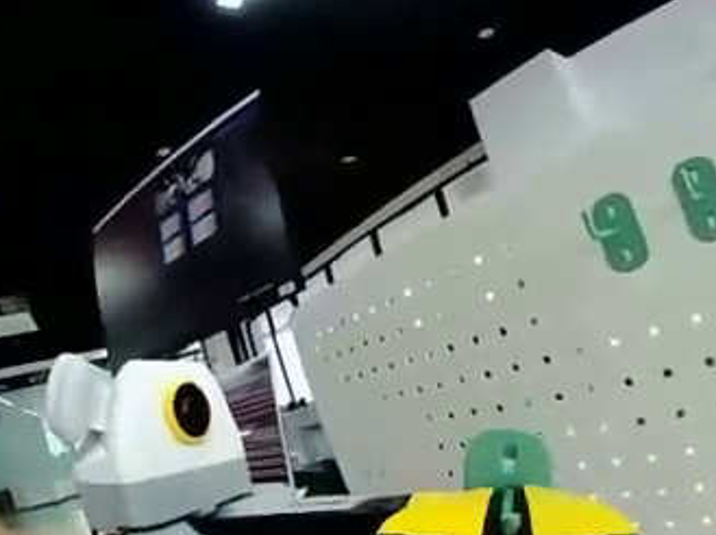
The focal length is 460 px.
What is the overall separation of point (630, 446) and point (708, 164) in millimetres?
173

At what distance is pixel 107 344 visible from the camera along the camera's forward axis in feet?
3.107

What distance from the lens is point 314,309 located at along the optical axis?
0.487 m

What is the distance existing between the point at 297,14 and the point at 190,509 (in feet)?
8.651

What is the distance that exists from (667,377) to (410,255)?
0.210 metres

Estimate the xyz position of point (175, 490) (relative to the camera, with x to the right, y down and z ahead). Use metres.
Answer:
(-0.076, 0.081, 0.153)

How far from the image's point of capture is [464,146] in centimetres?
363.0

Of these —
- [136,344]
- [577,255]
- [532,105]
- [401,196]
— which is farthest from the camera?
[401,196]

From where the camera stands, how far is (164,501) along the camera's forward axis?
14.6cm

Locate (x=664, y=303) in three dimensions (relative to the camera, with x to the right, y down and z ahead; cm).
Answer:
(16.0, 2.0, 20.4)

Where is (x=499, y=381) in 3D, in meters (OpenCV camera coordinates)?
(0.096, 0.080, 0.302)

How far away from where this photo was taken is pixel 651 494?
0.215 metres

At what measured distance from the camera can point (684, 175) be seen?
0.615 feet

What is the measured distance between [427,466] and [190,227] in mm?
607

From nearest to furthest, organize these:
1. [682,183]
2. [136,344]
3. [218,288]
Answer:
[682,183], [218,288], [136,344]

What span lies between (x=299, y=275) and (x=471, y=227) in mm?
400

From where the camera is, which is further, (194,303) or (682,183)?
(194,303)

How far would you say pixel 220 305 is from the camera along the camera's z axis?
0.748 meters

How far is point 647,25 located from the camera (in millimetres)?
2105

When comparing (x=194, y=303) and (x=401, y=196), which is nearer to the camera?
(x=194, y=303)

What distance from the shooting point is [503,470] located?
11.0cm

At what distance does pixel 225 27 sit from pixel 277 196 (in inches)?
78.65

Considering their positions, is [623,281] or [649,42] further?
[649,42]
